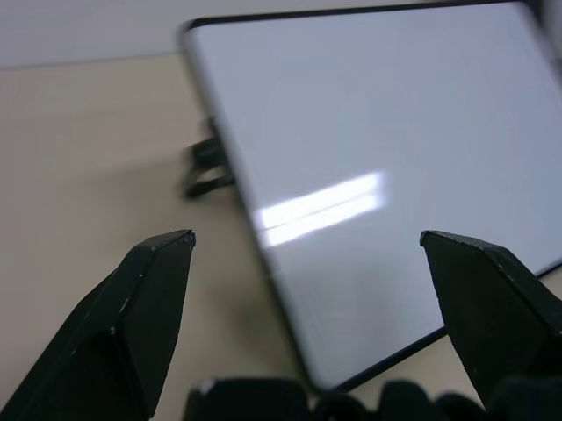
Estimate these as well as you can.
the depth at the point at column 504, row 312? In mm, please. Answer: Somewhere near 69 millimeters.
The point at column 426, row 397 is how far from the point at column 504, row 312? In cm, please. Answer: Close to 2.8 centimeters.
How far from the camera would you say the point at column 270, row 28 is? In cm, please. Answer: 20.0 centimeters from the camera.
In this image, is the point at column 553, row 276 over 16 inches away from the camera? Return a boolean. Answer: false
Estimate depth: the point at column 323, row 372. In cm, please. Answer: It's roughly 15.7 centimeters from the lens.
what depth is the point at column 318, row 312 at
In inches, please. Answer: Around 6.4 inches.
